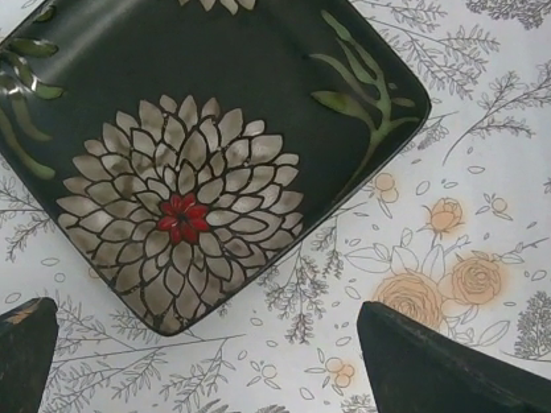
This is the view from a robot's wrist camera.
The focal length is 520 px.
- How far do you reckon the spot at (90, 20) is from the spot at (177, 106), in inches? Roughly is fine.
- Roughly 3 inches.
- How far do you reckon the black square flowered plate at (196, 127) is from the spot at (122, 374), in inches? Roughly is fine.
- Roughly 6 inches.
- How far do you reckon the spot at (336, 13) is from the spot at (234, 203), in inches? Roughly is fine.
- Roughly 5 inches.
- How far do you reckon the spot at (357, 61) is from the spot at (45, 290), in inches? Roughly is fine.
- Roughly 9 inches.
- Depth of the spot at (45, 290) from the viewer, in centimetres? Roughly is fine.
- Roughly 29 centimetres.
